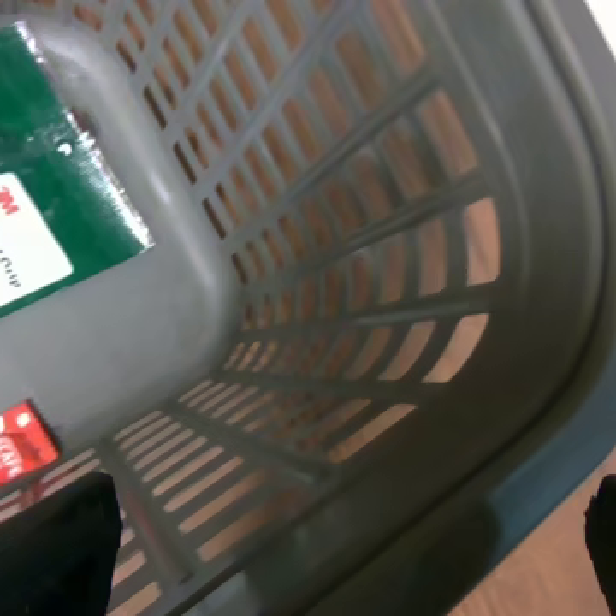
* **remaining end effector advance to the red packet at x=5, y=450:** 14 cm.
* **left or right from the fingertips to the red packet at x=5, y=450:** Left.
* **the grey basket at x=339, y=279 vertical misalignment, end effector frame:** Down by 3 cm.
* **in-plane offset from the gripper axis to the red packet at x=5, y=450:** Left by 17 cm and down by 11 cm.
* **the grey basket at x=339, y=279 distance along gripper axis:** 17 cm.
